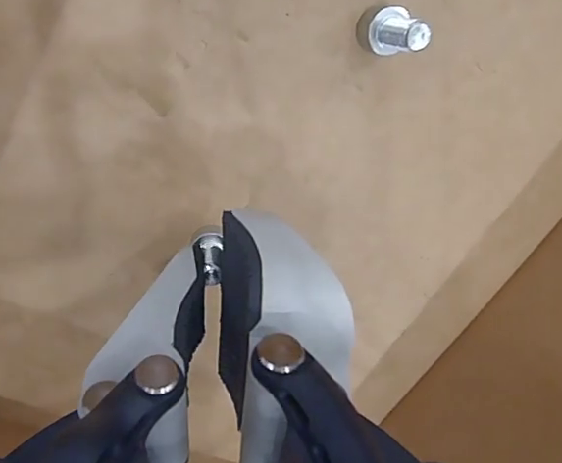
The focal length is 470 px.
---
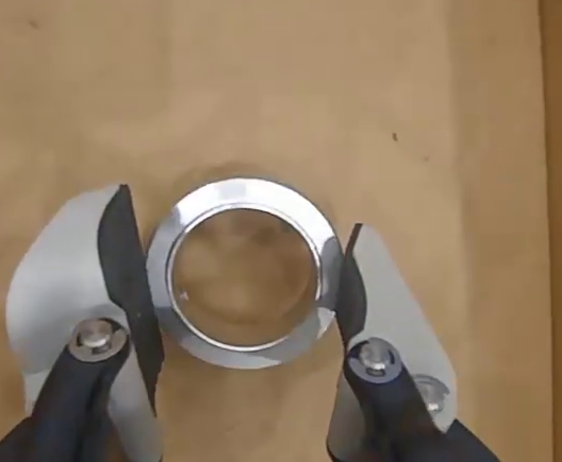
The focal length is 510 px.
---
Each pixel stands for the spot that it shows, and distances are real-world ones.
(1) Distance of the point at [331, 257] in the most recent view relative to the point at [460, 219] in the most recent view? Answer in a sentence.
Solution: The actual distance between the point at [460, 219] in the most recent view and the point at [331, 257] in the most recent view is close to 5.2 cm.
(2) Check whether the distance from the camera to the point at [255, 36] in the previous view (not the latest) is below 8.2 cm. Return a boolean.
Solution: False
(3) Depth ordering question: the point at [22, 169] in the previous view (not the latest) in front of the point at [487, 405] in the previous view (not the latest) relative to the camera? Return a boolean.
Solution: True
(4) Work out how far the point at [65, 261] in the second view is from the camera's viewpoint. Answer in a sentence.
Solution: The camera is separated from the point at [65, 261] in the second view by 10.3 cm.
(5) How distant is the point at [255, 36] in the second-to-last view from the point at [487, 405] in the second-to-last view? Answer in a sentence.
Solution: Taking depth into account, the point at [487, 405] in the second-to-last view and the point at [255, 36] in the second-to-last view are 15.4 cm apart.
